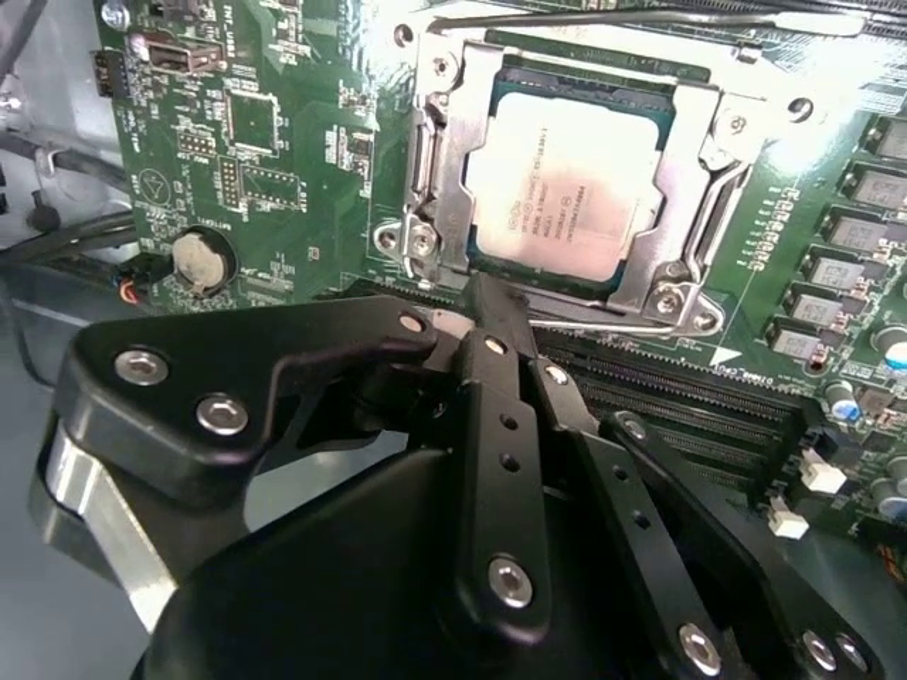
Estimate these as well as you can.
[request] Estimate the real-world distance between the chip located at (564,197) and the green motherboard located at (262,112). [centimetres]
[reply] 9.2 cm
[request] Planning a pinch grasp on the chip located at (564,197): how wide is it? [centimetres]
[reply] 4.9 cm
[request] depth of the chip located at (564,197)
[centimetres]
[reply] 14.3 cm
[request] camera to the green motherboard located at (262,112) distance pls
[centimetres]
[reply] 16.3 cm
